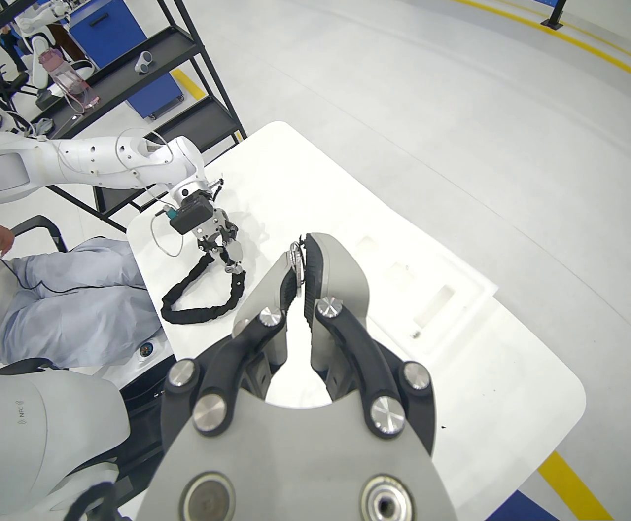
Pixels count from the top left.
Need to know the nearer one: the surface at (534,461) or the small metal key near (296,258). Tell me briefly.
It looks like the small metal key near (296,258) is nearer.

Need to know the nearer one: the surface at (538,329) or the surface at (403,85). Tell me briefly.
It looks like the surface at (538,329) is nearer.

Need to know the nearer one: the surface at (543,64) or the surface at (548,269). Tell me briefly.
It looks like the surface at (548,269) is nearer.

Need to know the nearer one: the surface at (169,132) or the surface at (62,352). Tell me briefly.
It looks like the surface at (62,352) is nearer.

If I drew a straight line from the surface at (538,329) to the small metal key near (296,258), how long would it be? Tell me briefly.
Around 126.0 cm.

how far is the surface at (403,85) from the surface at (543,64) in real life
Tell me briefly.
Estimated: 104.6 cm.

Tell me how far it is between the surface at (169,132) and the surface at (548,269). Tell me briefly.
It comes to 195.3 cm.

